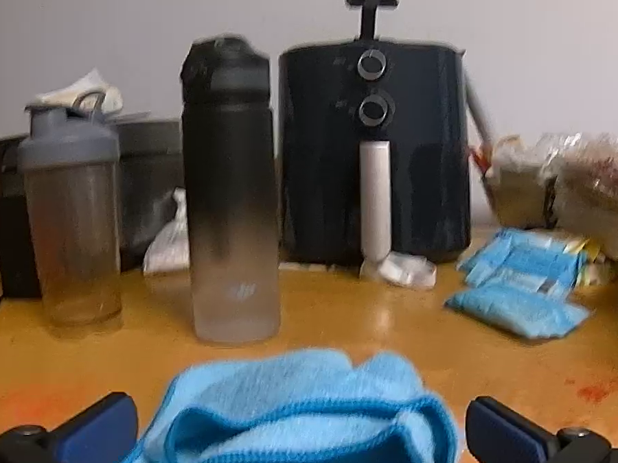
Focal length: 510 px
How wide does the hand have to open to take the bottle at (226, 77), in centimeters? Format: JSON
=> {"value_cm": 7.0}
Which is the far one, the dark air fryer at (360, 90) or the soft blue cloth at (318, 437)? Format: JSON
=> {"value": "dark air fryer"}
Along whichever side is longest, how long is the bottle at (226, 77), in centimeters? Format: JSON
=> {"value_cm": 24.3}
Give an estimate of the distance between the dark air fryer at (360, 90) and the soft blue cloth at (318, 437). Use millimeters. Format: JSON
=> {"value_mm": 486}
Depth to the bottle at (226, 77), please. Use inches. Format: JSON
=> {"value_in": 14.0}
